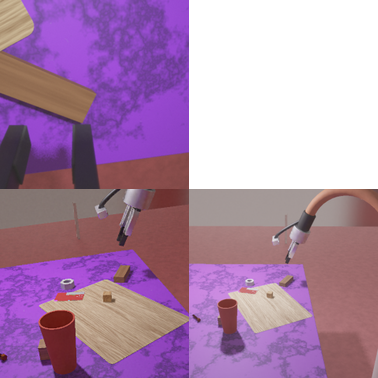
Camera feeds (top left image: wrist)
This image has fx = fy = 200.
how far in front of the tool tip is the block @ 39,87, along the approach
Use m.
0.086
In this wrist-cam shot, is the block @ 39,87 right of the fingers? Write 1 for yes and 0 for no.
0
